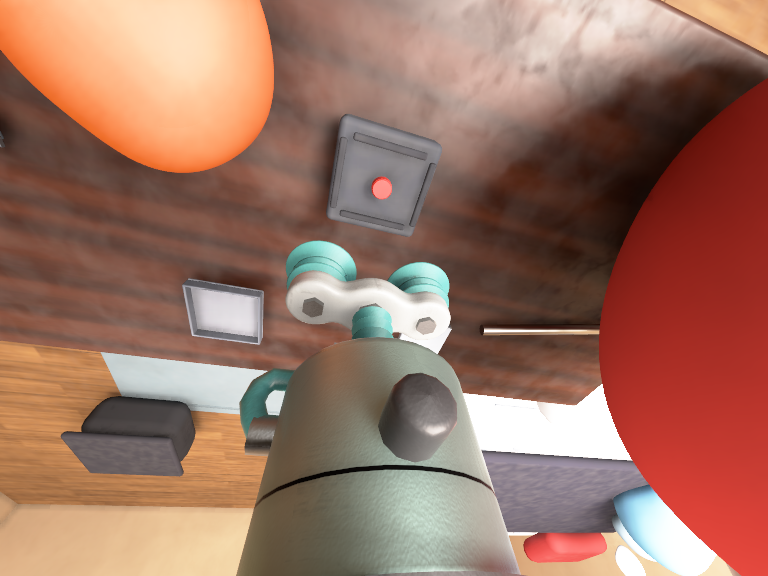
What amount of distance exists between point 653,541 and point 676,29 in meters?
1.86

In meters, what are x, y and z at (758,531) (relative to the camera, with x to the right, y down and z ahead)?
(0.177, 0.115, 0.128)

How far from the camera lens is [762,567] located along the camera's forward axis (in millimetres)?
137

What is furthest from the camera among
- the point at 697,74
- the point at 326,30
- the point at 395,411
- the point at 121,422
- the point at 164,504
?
the point at 164,504

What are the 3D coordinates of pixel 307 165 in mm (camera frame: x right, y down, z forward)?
(-74, -119, 264)

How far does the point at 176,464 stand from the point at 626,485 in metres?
2.38

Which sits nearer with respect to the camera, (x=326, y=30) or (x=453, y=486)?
(x=453, y=486)

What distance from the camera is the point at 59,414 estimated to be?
1.71 meters

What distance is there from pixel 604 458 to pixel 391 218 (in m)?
1.55

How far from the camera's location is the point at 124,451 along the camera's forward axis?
1478 mm

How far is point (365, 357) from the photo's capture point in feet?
0.21

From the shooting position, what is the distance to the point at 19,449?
1.92 metres

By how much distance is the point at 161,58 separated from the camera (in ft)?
0.39

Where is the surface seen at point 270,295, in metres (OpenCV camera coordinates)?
(-0.147, 0.010, 0.353)

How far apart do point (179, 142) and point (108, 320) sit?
1.187ft

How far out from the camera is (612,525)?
169.5cm

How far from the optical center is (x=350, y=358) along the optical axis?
63 millimetres

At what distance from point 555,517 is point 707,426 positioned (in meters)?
2.00

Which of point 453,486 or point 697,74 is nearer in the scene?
point 453,486

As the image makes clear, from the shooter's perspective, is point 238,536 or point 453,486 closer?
point 453,486

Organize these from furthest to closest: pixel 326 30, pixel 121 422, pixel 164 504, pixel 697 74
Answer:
pixel 164 504 → pixel 121 422 → pixel 697 74 → pixel 326 30

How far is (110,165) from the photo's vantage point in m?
0.25

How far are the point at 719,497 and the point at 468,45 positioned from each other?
33.0cm
